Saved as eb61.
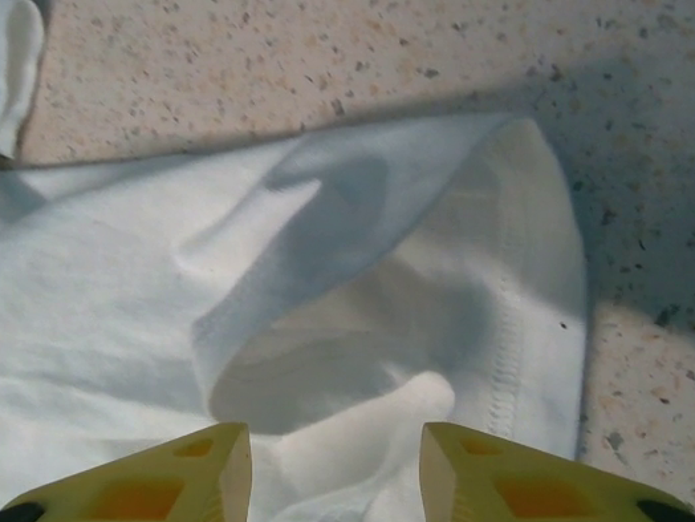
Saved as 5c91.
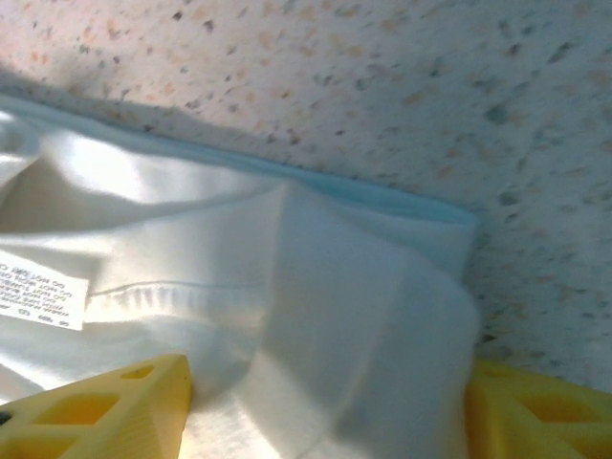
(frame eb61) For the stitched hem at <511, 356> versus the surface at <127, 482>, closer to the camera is the surface at <127, 482>.
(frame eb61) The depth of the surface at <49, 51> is 203 millimetres.
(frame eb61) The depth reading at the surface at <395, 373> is 141 millimetres.
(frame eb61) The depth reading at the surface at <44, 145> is 209 millimetres.
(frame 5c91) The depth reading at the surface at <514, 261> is 81 millimetres.
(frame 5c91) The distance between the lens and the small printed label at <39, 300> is 101 millimetres.
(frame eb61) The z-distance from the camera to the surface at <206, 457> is 76 millimetres.
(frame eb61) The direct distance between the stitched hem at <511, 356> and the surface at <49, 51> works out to 207 millimetres.
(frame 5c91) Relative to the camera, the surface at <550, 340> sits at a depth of 83 millimetres.
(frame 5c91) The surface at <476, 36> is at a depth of 71 millimetres.
